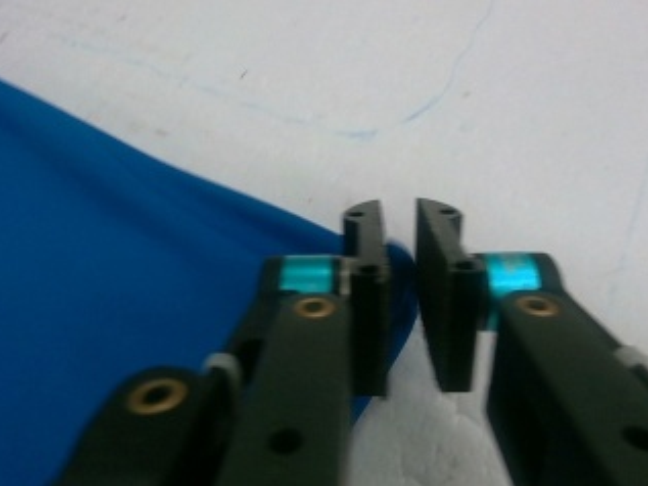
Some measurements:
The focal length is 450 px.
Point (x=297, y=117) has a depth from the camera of 165 millimetres.
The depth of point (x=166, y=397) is 62 millimetres.
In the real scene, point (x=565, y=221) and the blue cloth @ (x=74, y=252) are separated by 154 millimetres, point to point.
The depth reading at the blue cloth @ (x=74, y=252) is 147 millimetres.
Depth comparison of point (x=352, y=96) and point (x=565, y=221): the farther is point (x=352, y=96).
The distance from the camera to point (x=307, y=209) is 145 millimetres.
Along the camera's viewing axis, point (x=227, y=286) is 129 millimetres out.
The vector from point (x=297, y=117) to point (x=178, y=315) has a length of 82 millimetres.
